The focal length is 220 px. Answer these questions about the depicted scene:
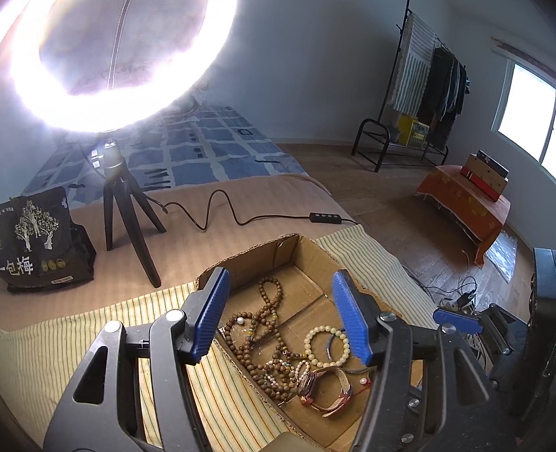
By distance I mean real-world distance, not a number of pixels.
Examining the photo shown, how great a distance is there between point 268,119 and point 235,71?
46.8 centimetres

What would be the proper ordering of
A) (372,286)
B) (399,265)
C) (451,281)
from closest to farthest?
(372,286)
(399,265)
(451,281)

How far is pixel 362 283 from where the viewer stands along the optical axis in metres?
0.335

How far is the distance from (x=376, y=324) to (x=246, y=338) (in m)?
0.193

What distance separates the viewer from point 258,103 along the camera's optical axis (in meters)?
1.432

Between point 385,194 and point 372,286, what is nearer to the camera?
point 372,286

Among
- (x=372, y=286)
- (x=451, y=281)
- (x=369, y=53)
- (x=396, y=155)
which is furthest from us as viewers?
(x=396, y=155)

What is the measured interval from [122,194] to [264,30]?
1.515 meters

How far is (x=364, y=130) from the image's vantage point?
1.818m

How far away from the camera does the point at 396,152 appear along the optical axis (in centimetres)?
214.9

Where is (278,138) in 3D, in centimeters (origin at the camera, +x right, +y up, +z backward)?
(0.7, 71.3, -171.1)

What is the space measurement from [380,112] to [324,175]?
766 mm

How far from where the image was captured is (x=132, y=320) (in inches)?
8.75

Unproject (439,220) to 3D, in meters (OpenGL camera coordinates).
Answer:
(1.129, 0.027, -1.253)

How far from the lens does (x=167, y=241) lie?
1.144 feet

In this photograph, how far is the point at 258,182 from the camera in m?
0.532

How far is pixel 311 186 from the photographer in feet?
1.860

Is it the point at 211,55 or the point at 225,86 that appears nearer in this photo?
the point at 211,55

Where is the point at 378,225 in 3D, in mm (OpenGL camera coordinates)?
(523, 0, -1071)

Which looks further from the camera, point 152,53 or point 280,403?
point 280,403

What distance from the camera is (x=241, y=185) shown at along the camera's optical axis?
1.682 ft

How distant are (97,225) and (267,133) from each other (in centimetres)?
152.0

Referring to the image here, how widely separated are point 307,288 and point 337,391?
0.156 m
